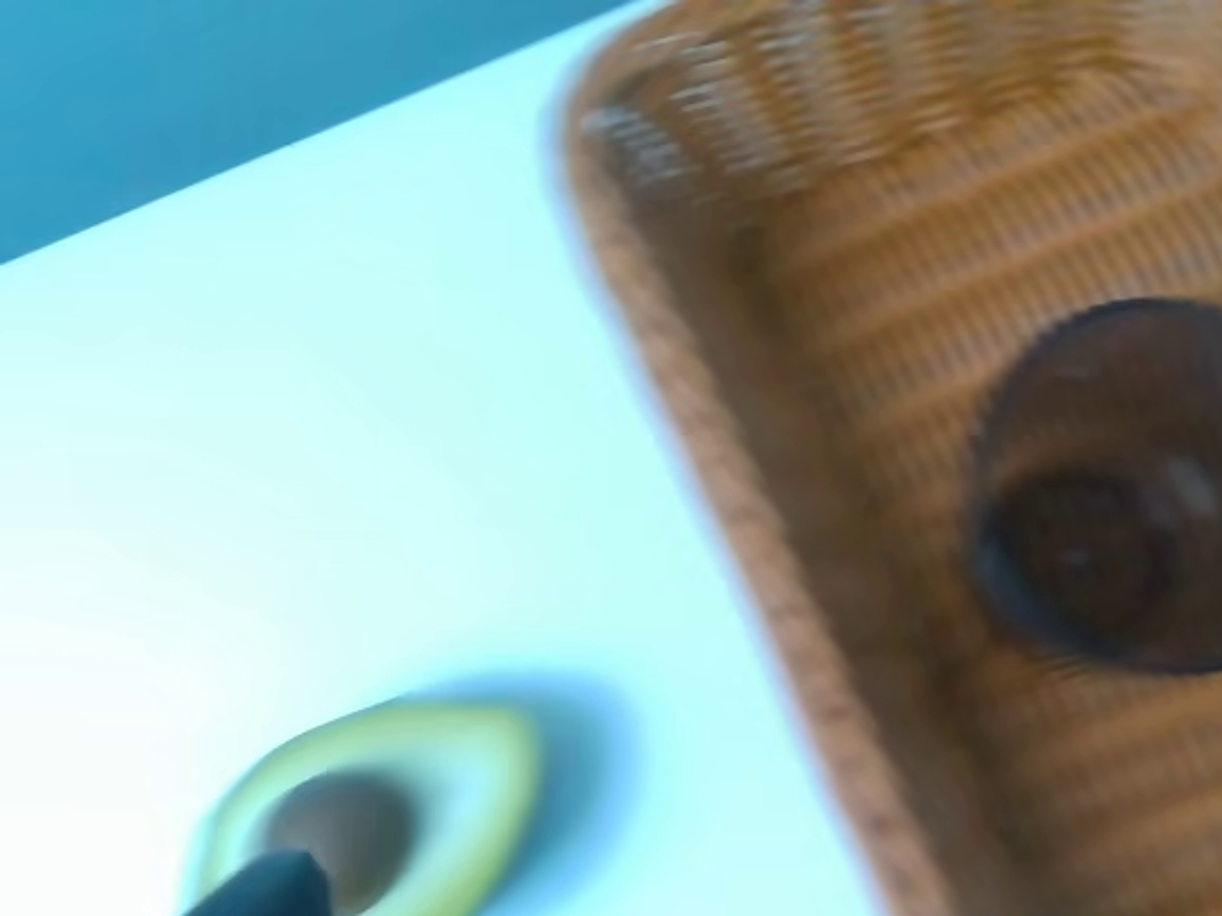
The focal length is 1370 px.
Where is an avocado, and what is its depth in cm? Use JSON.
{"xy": [375, 828], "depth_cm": 32.4}
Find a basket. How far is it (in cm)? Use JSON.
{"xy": [749, 570], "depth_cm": 30.5}
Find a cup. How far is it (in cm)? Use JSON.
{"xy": [1168, 481], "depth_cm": 34.4}
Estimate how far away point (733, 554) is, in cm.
30.7
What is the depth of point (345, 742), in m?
0.339
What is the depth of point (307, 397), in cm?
39.0
